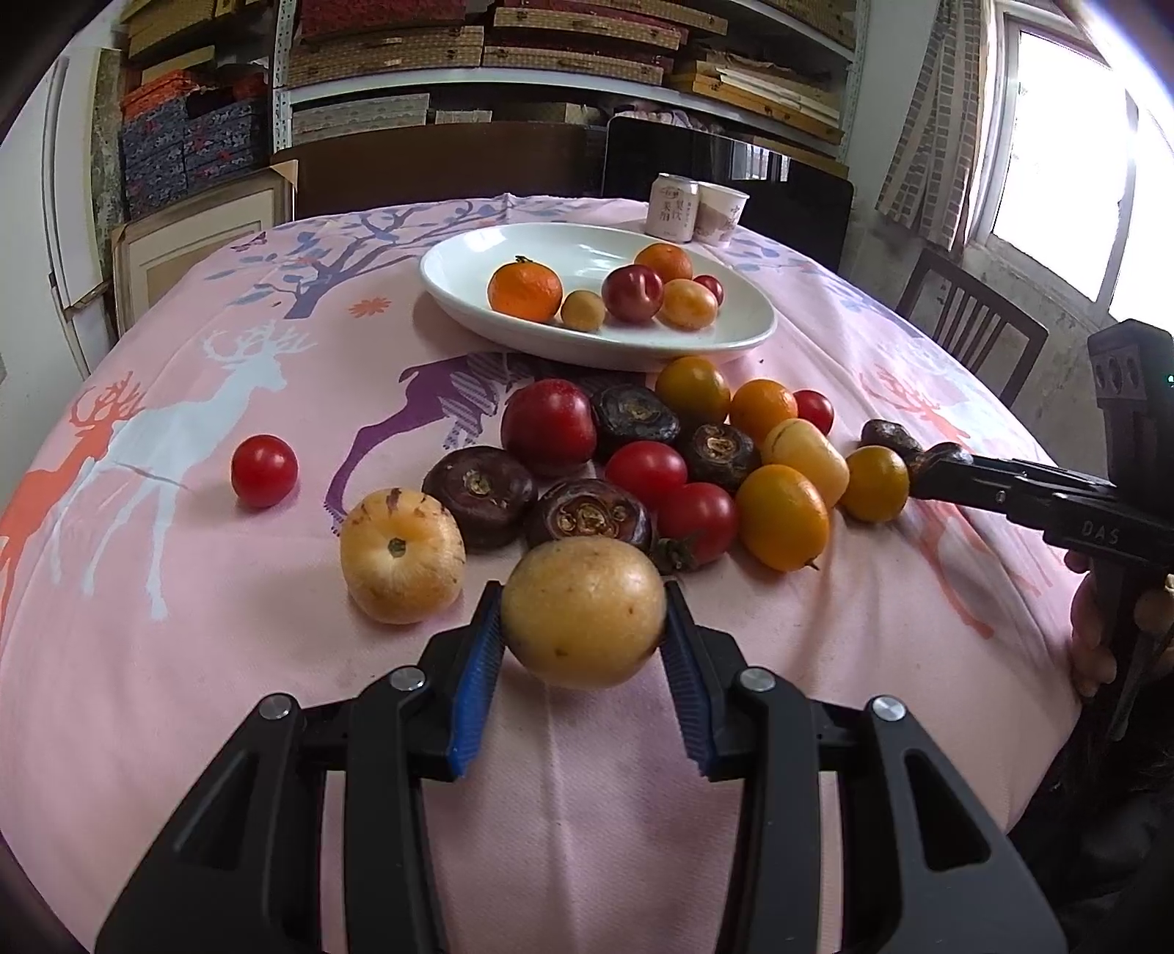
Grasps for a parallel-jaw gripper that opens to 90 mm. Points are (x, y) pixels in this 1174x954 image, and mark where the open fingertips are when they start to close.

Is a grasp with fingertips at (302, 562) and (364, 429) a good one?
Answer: No

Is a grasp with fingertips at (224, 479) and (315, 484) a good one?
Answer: Yes

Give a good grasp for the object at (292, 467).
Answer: [[217, 509], [320, 450]]

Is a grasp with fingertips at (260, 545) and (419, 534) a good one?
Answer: No

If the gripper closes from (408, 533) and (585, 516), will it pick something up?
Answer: No

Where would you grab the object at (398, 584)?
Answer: [[322, 607], [495, 547]]

